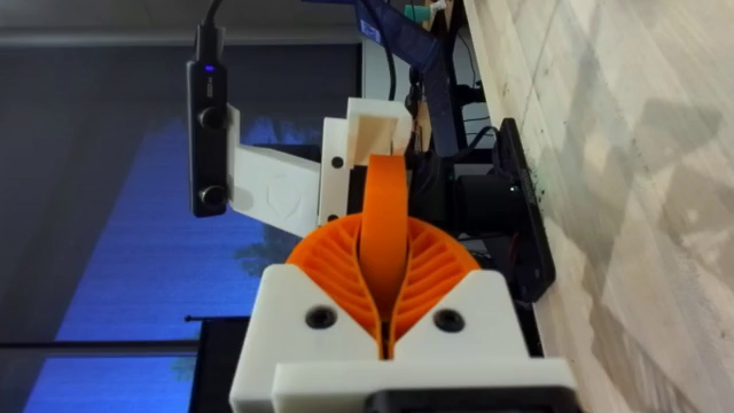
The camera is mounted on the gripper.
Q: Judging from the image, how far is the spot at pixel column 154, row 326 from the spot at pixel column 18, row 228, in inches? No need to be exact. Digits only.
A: 43
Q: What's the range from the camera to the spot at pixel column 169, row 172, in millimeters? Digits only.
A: 2708
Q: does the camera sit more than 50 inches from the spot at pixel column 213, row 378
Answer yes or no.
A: Yes.
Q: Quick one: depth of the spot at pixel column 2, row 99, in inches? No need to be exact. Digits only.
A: 117
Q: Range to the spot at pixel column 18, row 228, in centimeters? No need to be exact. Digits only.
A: 249
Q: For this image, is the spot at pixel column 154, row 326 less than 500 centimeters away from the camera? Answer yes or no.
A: Yes.
